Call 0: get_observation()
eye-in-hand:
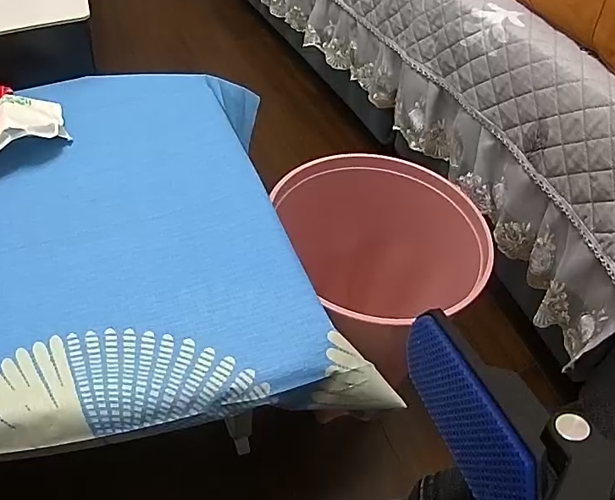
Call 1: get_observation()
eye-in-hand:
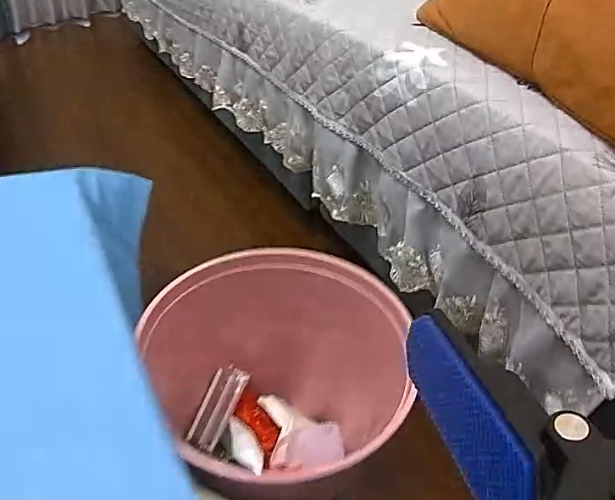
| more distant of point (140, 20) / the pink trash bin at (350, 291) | point (140, 20) |
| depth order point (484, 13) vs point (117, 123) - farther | point (117, 123) |
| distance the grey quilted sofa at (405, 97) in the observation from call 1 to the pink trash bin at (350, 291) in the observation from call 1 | 10 inches |
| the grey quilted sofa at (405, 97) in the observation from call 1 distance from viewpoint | 23 inches |
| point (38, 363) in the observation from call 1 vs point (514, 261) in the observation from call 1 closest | point (38, 363) in the observation from call 1 |
